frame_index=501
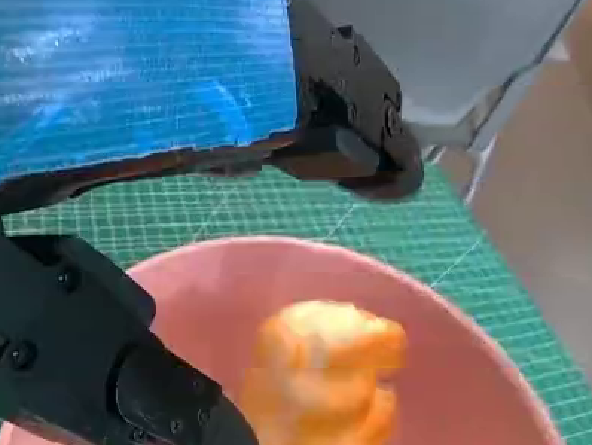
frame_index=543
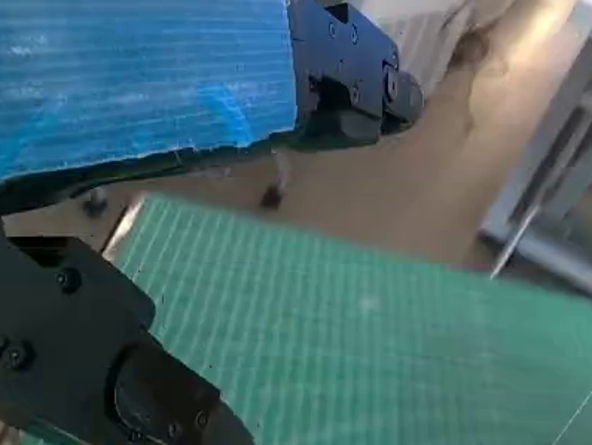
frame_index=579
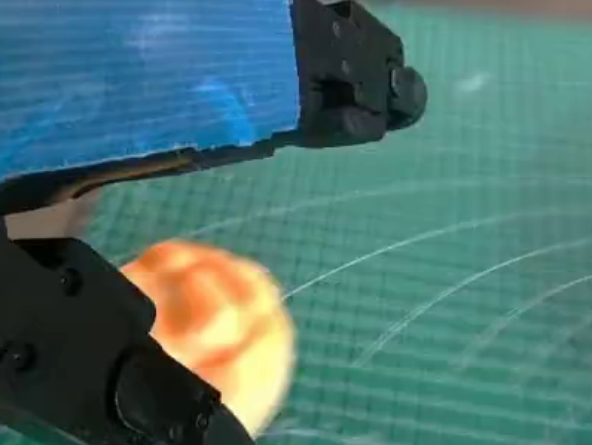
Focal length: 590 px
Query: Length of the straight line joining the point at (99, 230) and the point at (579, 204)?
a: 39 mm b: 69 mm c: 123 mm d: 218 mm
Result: d
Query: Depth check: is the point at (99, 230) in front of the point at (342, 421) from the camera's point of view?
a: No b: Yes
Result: a
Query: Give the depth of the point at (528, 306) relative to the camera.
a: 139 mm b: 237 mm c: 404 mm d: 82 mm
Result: b
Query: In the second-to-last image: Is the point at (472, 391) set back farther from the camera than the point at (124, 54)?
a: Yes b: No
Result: a
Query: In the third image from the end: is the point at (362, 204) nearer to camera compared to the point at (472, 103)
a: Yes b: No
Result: a
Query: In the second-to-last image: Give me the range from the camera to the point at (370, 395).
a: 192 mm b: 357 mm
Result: b
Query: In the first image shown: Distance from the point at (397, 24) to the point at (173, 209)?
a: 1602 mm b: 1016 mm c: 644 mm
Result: c
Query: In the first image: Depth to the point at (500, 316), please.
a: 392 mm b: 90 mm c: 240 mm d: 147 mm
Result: a
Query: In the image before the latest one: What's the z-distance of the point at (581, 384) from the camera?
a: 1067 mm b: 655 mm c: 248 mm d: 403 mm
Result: d
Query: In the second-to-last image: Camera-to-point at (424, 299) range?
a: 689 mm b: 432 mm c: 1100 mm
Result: b
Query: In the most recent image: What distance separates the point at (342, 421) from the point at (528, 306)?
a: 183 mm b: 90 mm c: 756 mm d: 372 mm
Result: b
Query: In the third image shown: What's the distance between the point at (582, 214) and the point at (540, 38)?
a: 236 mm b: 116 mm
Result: b
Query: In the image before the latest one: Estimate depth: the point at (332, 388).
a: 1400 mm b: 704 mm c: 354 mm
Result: c
